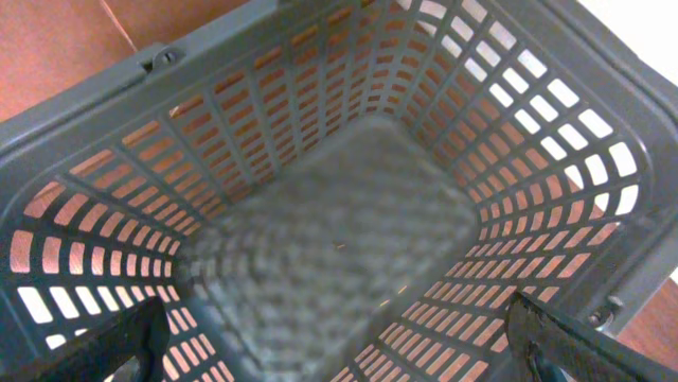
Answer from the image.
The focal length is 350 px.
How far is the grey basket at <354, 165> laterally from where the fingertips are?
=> right by 19 millimetres
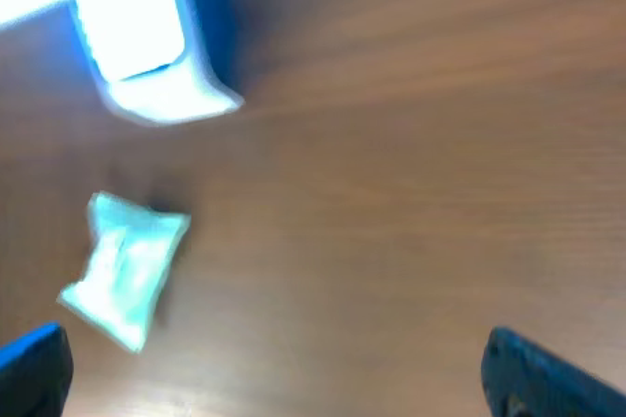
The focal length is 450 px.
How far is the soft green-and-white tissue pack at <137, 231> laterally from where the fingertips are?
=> left by 116 millimetres
